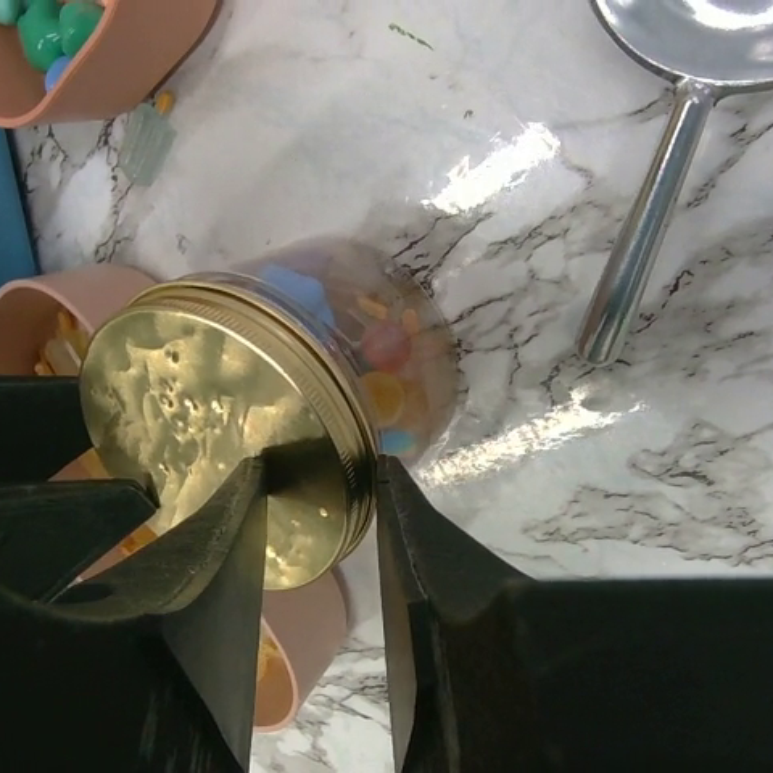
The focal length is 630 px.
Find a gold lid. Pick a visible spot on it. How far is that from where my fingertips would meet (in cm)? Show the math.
Where the fingertips would meet: at (324, 473), depth ≈ 14.9 cm
Gold lid: at (202, 379), depth ≈ 14.6 cm
Ahead = object depth - fingertip depth = 14.6 - 14.9 = -0.3 cm
Right of the fingertips ≈ -2.8 cm
Down from the fingertips ≈ -2.2 cm
Straight-line distance = √(ahead² + right² + down²) = √((-0.3)² + (-2.8)² + (-2.2)²) = 3.6 cm
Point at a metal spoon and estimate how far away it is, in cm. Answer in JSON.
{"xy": [720, 49], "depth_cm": 11.2}
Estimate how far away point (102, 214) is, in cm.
24.2
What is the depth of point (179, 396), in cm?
15.3
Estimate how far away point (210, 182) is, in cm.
21.1
